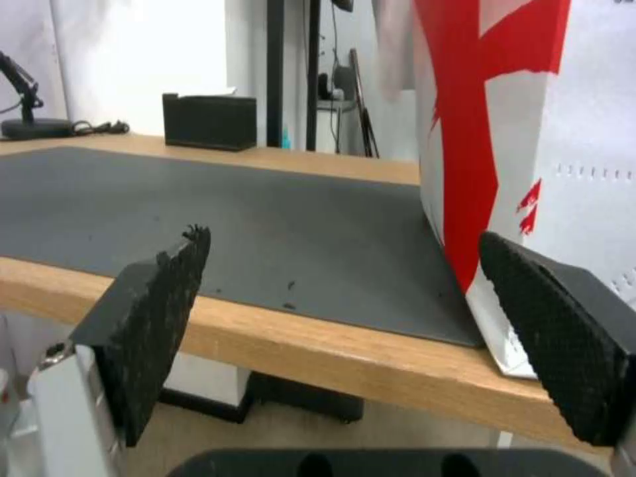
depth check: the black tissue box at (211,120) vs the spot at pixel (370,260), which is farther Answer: black tissue box at (211,120)
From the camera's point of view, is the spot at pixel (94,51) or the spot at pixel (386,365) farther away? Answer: spot at pixel (94,51)
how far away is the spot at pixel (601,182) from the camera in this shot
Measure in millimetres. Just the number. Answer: 173
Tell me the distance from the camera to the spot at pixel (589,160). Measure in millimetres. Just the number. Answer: 170
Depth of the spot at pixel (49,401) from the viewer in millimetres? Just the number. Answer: 63
